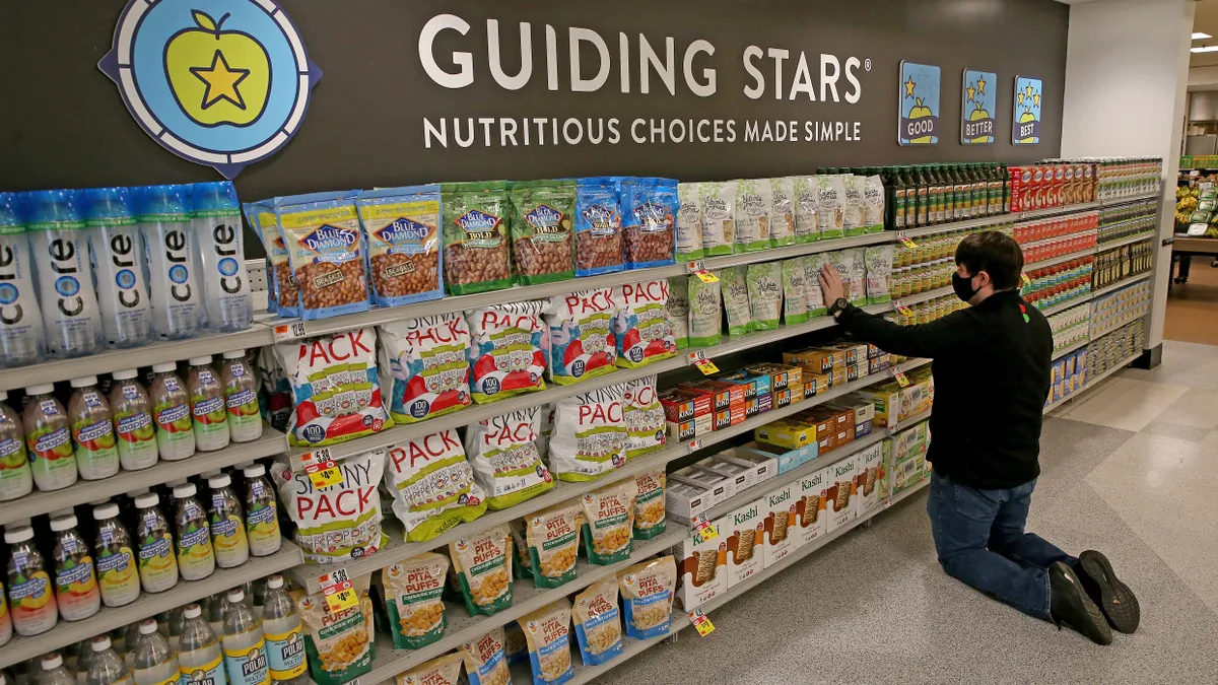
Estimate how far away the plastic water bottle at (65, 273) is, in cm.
183.5
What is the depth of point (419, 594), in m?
2.570
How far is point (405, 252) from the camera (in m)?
2.363
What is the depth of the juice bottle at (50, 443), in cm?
184.3
